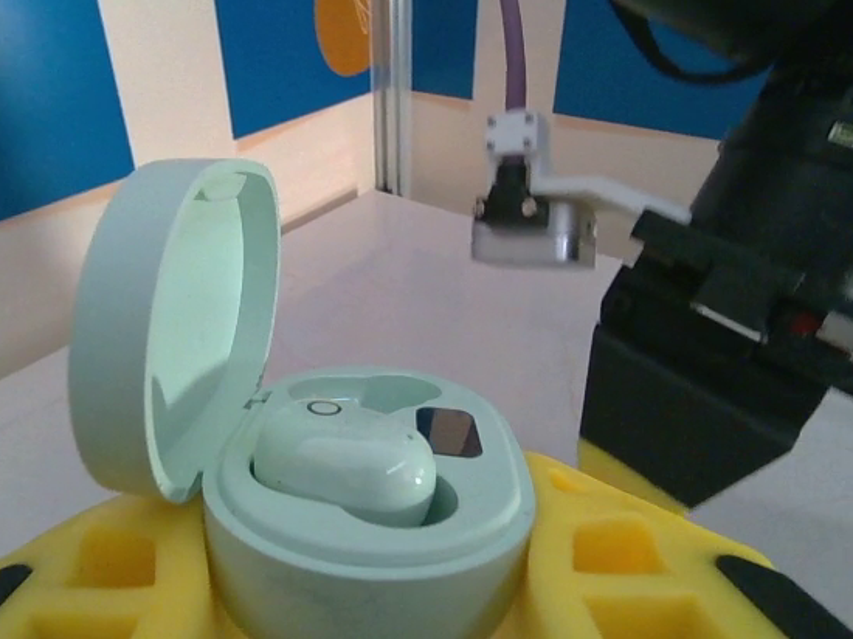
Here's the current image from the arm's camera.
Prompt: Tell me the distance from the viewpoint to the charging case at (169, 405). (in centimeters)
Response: 7.9 centimeters.

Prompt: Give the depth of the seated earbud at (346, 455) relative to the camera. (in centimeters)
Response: 6.5 centimeters.

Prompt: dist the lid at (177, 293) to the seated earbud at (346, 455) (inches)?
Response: 1.3 inches.

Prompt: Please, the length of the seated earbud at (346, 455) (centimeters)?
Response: 2.0 centimeters.

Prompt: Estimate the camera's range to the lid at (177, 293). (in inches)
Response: 3.3 inches.

